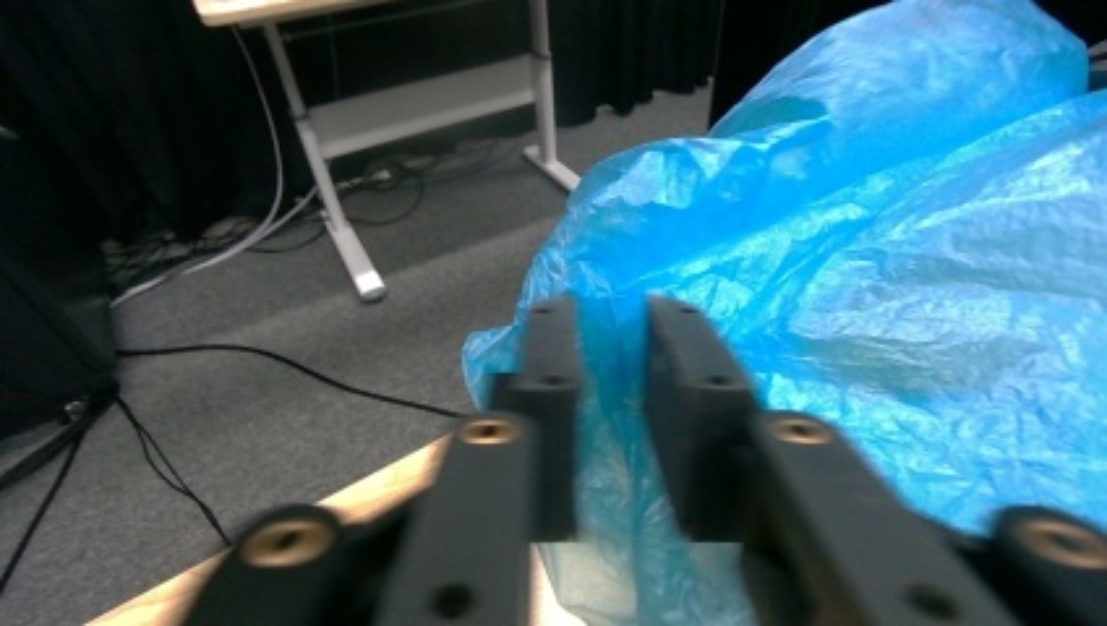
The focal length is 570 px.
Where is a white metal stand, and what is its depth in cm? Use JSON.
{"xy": [351, 123], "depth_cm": 162.2}
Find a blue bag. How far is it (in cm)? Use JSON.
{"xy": [873, 225], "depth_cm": 15.2}
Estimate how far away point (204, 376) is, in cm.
135.0
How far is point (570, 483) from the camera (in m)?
0.078
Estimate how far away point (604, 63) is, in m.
2.221
